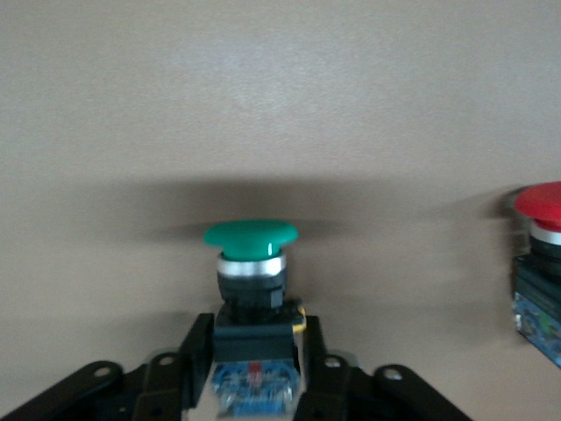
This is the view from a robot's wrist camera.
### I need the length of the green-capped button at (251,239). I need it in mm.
39 millimetres

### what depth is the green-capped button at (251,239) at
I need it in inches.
5.5 inches

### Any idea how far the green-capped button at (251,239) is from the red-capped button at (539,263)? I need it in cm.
12.5 centimetres

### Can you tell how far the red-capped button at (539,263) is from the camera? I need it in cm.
14.5 centimetres

